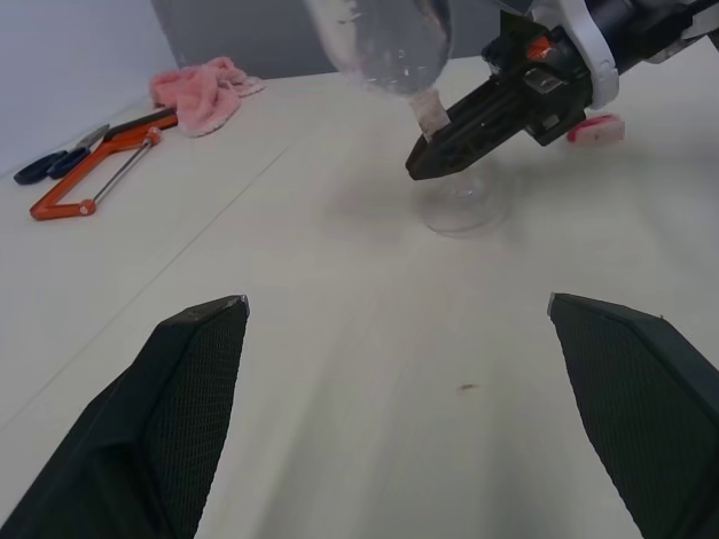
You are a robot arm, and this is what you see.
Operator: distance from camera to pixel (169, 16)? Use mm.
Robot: 788 mm
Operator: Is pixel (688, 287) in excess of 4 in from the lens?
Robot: Yes
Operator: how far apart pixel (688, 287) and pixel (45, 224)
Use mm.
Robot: 530 mm
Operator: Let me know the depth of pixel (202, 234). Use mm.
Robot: 365 mm
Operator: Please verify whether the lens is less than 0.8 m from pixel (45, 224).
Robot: Yes
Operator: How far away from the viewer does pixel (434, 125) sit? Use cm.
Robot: 25.4 cm
